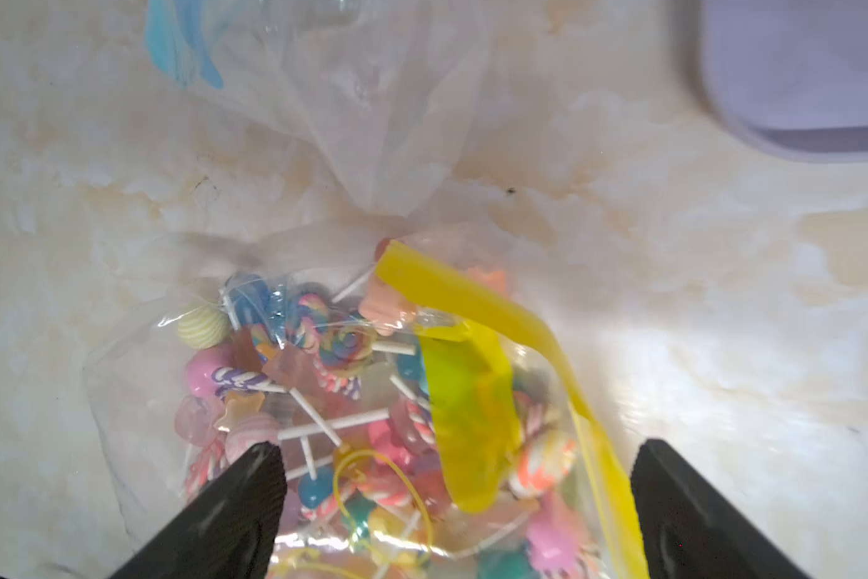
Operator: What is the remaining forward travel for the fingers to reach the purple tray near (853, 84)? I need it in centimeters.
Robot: roughly 7.3 cm
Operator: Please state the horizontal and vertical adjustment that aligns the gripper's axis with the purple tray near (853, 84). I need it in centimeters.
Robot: right: 12.4 cm, up: 6.8 cm
